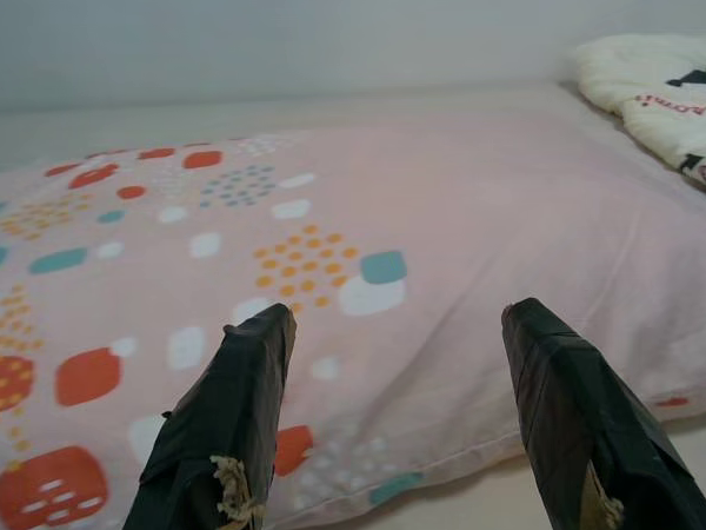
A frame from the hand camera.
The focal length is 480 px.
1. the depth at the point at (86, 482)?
0.215 m.
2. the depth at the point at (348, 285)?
0.255 m.
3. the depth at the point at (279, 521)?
0.237 m.
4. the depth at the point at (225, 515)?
0.065 m.
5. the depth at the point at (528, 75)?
0.904 m.
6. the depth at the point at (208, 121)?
0.812 m.
